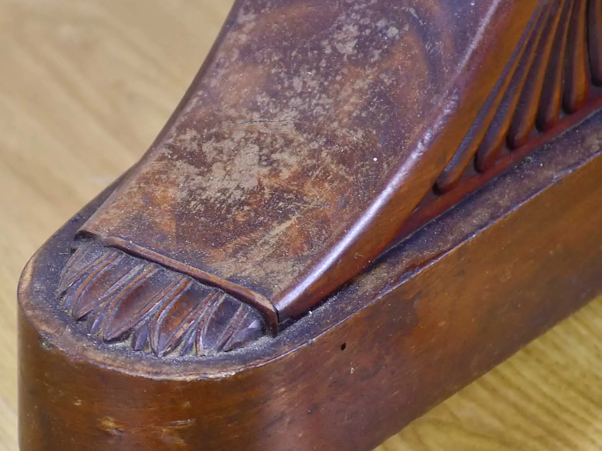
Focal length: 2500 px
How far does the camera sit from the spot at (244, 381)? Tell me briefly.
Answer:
Estimated at 718 millimetres.
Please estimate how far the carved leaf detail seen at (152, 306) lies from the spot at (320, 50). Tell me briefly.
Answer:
My estimate is 103 millimetres.
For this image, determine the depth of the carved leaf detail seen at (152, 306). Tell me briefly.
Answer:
Around 734 millimetres.
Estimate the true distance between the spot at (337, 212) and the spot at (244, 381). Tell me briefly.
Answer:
Around 63 millimetres.
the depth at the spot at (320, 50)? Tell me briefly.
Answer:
Looks like 776 millimetres.
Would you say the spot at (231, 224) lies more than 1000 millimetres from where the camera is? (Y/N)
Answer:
N
